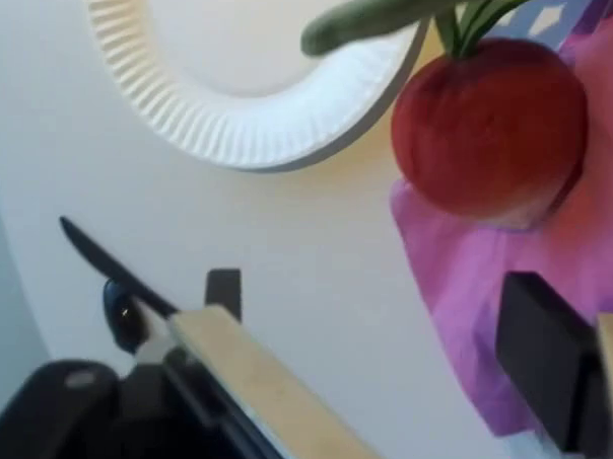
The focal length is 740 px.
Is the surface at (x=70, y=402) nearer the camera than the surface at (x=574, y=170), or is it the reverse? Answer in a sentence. When the surface at (x=70, y=402) and the surface at (x=574, y=170) are compared by distance to the camera, the closer is the surface at (x=70, y=402).
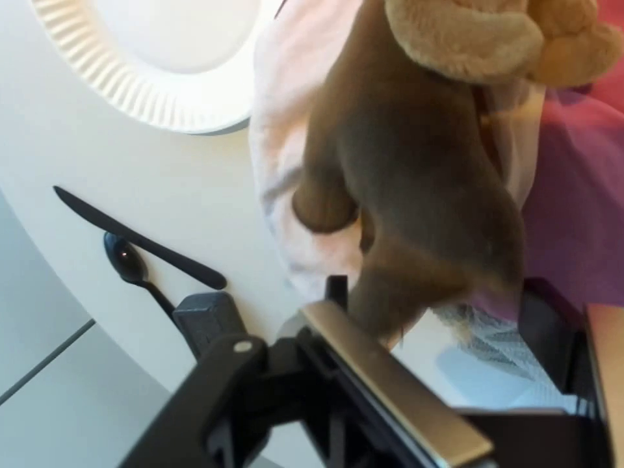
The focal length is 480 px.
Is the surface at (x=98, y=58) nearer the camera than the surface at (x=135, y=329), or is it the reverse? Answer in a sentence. When the surface at (x=98, y=58) and the surface at (x=135, y=329) are compared by distance to the camera, the closer is the surface at (x=98, y=58).
